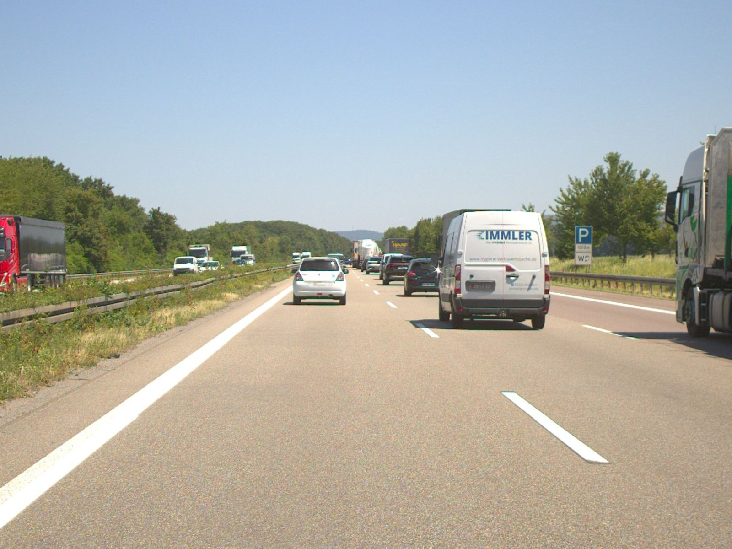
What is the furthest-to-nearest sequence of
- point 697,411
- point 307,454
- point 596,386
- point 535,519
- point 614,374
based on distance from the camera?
point 614,374 > point 596,386 > point 697,411 > point 307,454 > point 535,519

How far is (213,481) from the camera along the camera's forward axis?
10.7 meters

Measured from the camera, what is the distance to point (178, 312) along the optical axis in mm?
37681

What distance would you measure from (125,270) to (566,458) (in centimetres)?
2433

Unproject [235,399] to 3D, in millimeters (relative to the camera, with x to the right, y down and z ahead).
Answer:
(-1392, 1326, 16741)

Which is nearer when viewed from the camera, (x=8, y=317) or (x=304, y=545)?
(x=304, y=545)

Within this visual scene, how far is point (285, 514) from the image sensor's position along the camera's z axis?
30.5 ft

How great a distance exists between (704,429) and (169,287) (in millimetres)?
25810

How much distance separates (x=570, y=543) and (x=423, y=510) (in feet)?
4.10

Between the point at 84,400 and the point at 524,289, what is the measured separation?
1633 centimetres

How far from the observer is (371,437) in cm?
1338

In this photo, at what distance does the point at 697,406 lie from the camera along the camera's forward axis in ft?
54.4

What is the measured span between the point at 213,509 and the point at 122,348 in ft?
50.1

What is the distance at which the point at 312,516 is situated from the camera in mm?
9375

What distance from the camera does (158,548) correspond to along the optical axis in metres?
8.20

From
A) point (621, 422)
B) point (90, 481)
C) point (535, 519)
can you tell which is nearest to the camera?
point (535, 519)

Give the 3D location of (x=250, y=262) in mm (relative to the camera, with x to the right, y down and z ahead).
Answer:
(-5376, -532, 72802)

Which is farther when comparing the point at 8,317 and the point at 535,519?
the point at 8,317

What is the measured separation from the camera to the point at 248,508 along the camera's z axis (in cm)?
952

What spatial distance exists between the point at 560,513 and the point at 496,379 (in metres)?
10.5

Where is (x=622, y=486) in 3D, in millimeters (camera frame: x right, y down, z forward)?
(1725, 1416, 10564)

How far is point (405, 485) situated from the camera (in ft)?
34.4
